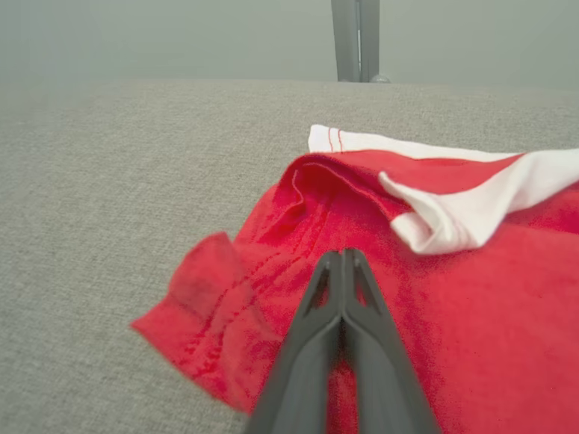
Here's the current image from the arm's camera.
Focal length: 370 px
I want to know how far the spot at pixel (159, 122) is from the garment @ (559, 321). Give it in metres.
Around 0.287m
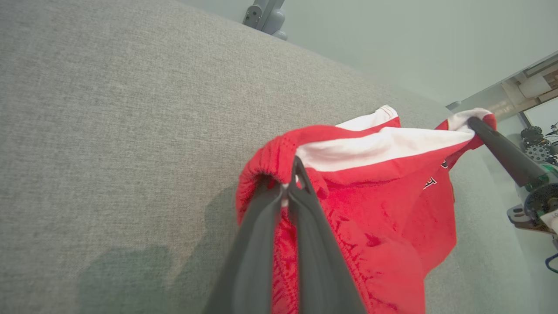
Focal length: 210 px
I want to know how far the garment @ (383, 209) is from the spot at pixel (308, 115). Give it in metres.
Around 0.121m
